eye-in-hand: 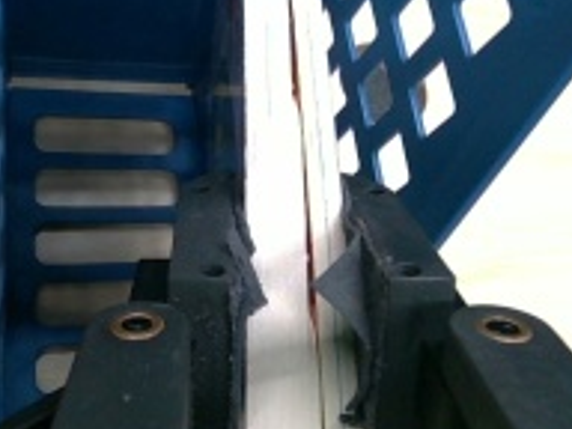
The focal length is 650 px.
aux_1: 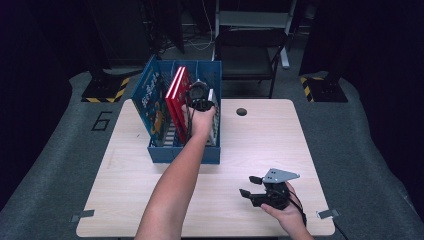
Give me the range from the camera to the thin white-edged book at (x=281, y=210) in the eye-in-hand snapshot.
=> 9.8 cm
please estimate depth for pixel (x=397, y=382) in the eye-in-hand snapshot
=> 8.2 cm
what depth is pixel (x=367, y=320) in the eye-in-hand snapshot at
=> 8.6 cm
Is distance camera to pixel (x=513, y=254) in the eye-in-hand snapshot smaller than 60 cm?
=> yes
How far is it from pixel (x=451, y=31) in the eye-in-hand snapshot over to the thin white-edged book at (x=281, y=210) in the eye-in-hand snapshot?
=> 5.3 cm
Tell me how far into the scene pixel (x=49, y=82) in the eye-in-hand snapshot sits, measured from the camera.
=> 26.6 cm
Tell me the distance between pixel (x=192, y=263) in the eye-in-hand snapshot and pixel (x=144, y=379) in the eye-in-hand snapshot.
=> 2.1 cm
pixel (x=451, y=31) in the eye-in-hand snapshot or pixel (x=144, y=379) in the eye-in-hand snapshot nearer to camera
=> pixel (x=144, y=379) in the eye-in-hand snapshot
